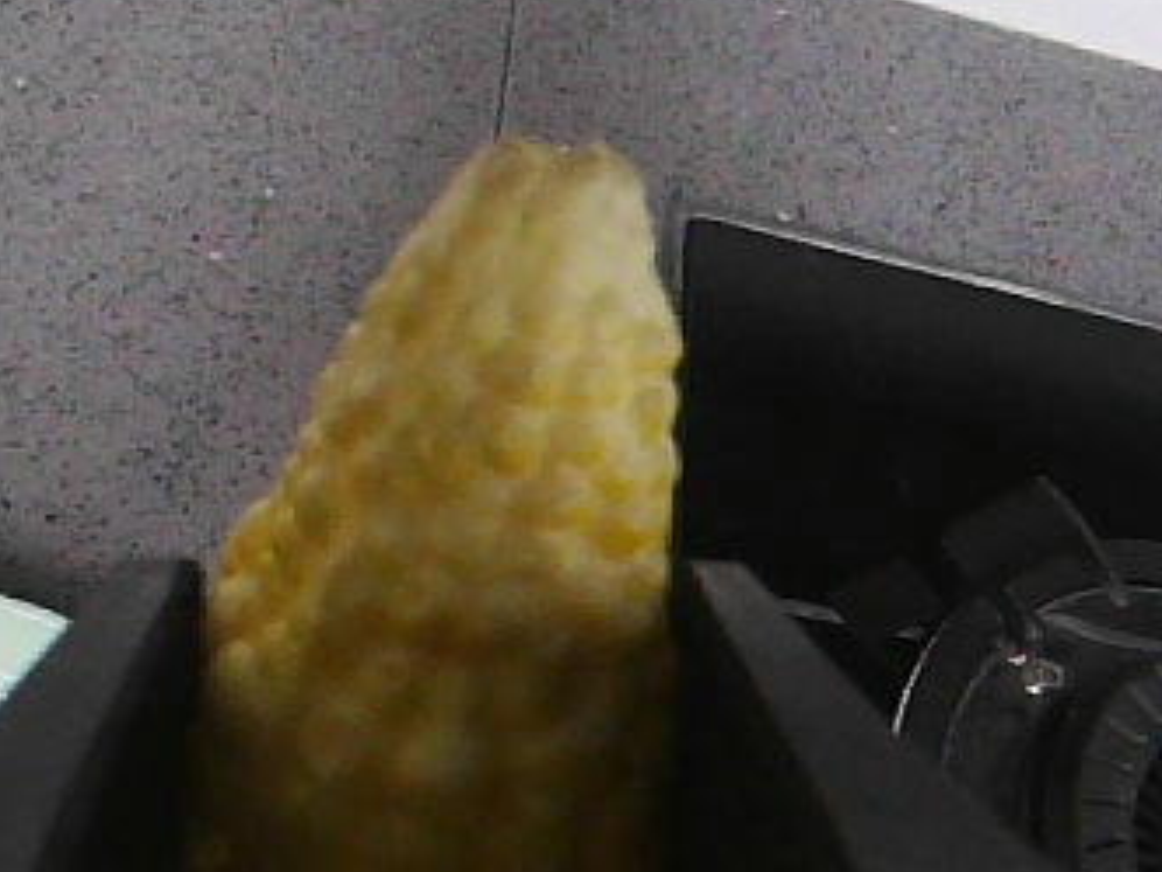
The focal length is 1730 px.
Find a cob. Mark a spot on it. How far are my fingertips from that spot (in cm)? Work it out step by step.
Where the fingertips would meet: pixel (438, 689), depth ≈ 12.0 cm
Cob: pixel (432, 730), depth ≈ 10.0 cm
Forward = object depth - fingertip depth = 10.0 - 12.0 = -2.0 cm
Right of the fingertips ≈ 0.0 cm
Down from the fingertips ≈ -0.3 cm
Total distance = sqrt(forward^2 + right^2 + down^2) = sqrt((-2.0)^2 + 0.0^2 + (-0.3)^2) = 2.0 cm
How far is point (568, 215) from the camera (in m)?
0.104
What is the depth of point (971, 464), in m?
0.500
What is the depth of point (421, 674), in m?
0.101
